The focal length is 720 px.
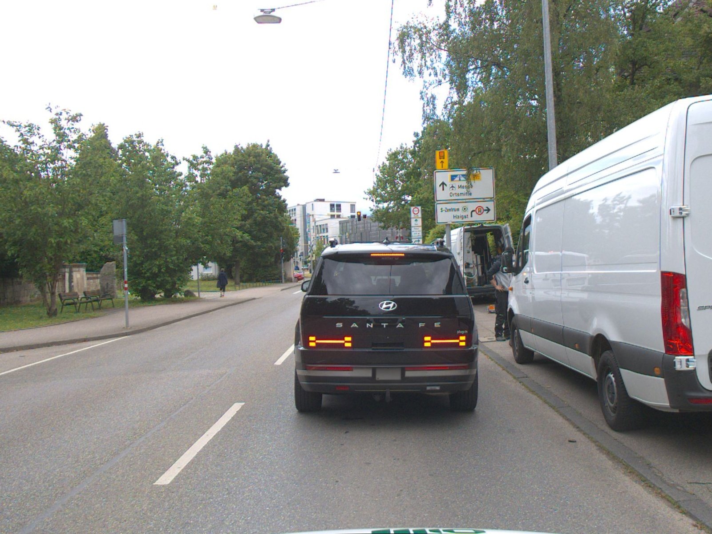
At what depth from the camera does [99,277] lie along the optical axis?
4734 centimetres

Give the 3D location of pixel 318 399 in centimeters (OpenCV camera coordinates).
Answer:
(-38, 129, 736)

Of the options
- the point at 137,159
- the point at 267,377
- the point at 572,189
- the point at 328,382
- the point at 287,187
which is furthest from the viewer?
the point at 287,187

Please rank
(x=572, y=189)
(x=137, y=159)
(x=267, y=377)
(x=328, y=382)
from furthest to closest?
(x=137, y=159) > (x=267, y=377) > (x=572, y=189) > (x=328, y=382)

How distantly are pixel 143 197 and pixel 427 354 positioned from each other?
92.4 feet

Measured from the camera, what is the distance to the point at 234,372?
34.3 feet

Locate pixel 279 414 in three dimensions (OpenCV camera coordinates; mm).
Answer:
(-772, 1429, 7355)

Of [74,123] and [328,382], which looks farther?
[74,123]

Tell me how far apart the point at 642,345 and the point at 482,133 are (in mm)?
18155

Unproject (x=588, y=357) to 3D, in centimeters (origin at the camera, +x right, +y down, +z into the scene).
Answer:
(236, 87, 717)

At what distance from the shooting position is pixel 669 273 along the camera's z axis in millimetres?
5105

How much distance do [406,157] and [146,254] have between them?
3480 centimetres

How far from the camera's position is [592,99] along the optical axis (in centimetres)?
1893

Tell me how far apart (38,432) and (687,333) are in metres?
5.92

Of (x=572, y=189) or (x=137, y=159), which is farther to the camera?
(x=137, y=159)

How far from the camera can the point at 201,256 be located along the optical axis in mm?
36997

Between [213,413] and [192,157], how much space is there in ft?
100

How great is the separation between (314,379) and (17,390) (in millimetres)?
5524

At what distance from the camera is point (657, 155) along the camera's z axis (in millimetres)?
5443

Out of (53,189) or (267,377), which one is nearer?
(267,377)

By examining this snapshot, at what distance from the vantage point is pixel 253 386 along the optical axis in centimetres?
906

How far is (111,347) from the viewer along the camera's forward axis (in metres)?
16.0

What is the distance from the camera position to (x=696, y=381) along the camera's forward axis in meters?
4.90
